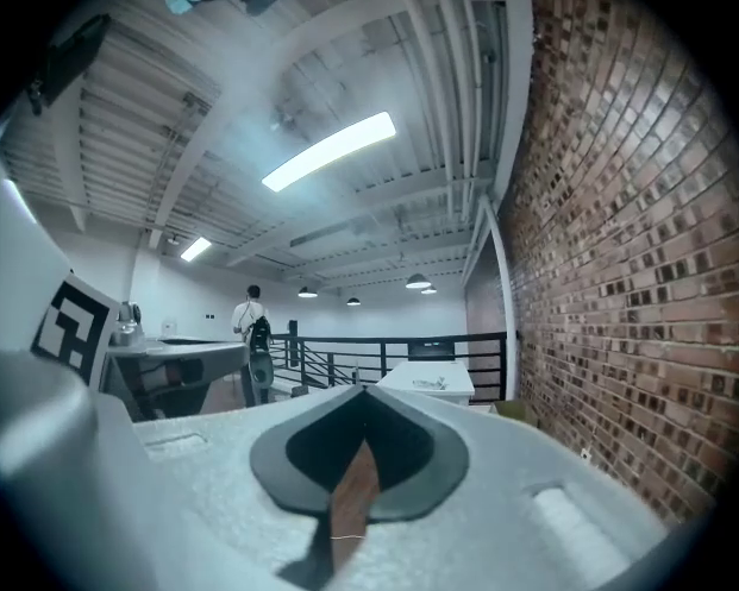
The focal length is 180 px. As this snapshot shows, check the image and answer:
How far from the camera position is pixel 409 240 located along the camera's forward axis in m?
3.886

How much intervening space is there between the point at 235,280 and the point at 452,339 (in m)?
5.077

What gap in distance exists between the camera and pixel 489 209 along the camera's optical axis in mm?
1671

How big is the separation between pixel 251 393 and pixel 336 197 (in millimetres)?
2881

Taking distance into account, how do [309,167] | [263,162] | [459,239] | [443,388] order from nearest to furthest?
[443,388] < [309,167] < [263,162] < [459,239]

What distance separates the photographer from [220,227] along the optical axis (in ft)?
8.882

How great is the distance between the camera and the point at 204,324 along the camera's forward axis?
331.0 cm

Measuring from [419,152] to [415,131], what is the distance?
0.293 meters

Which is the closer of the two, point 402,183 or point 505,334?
point 505,334

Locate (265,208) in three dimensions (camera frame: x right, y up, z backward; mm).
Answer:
(-1631, 1376, -2440)

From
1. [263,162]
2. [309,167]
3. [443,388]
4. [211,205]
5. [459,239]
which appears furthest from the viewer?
[459,239]

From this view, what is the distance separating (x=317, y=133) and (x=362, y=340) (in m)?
2.438

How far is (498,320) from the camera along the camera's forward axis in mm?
2401

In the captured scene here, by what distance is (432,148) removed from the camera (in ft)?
5.286

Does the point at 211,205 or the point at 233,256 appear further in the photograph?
the point at 233,256

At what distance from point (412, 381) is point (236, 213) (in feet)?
11.139

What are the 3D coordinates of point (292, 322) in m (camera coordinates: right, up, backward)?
(-1.964, -0.698, -4.320)

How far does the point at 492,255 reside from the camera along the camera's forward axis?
2.408 metres

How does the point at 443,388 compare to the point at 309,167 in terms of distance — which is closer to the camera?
the point at 443,388

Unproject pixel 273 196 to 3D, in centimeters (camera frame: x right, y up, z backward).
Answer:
(-138.2, 142.4, -220.7)

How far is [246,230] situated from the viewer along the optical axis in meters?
2.950

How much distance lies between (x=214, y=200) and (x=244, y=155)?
3.587ft

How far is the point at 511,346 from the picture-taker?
4.826ft
